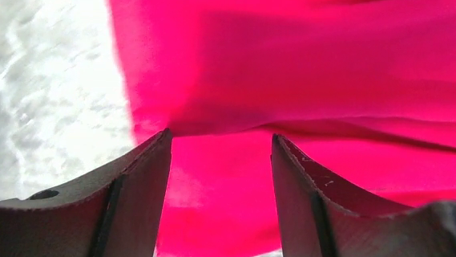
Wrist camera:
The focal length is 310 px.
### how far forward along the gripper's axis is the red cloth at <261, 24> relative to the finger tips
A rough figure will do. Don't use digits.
three centimetres

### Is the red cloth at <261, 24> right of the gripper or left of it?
right

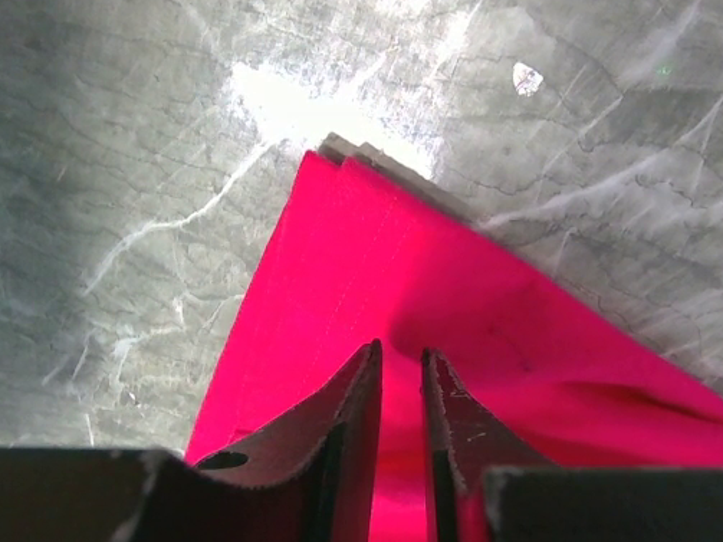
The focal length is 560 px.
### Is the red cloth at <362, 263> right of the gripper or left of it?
left

